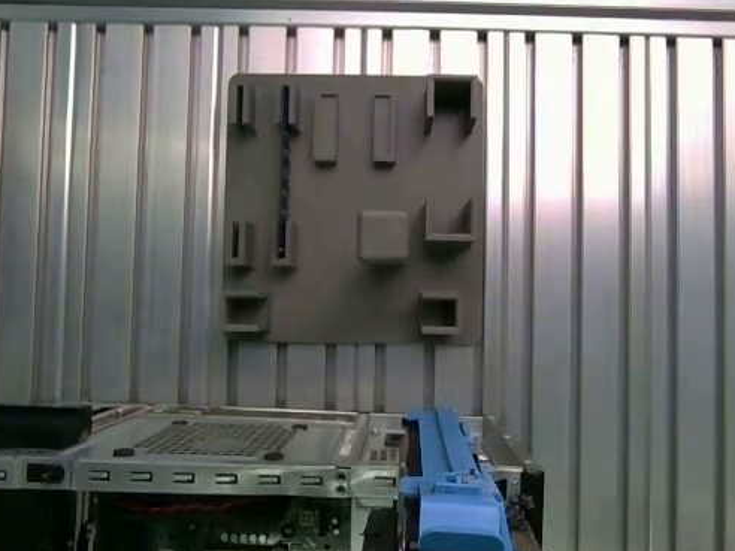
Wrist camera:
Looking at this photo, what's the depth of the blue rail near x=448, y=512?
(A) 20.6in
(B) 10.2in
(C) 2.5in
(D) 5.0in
D
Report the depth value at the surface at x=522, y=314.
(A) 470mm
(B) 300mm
A
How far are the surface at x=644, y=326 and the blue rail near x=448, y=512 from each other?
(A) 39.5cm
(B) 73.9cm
A
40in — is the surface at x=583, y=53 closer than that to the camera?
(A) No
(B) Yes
B
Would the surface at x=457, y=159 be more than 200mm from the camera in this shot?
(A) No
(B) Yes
B
